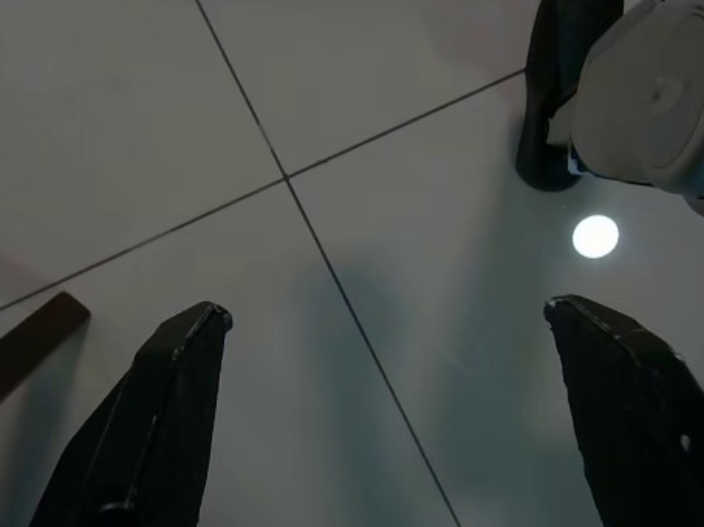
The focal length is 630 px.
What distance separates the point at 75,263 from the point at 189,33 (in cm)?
27.3

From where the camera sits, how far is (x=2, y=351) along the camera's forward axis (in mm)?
541

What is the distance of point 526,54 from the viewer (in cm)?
57.1

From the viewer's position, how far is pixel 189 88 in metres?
0.60

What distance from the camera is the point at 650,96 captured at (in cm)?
25.1

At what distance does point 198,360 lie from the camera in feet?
0.31

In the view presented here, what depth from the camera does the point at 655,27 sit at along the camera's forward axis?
251 mm

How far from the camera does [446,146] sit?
600 millimetres

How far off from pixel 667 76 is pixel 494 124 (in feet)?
1.17

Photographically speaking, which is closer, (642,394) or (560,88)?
(642,394)

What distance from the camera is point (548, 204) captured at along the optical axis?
0.61 meters

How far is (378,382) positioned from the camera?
0.68 meters

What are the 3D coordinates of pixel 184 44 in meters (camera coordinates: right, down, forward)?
(-0.159, -0.210, 0.586)

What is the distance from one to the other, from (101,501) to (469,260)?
58.7 cm

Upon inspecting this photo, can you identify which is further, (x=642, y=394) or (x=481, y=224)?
(x=481, y=224)

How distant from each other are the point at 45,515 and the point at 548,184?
1.827 ft

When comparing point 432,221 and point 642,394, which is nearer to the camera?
point 642,394

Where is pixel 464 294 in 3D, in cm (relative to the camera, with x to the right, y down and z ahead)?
(11.4, 3.1, 64.6)

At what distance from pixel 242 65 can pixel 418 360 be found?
353 mm

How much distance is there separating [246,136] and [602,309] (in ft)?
1.79

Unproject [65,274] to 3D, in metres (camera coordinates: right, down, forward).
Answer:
(-0.306, 0.011, 0.662)
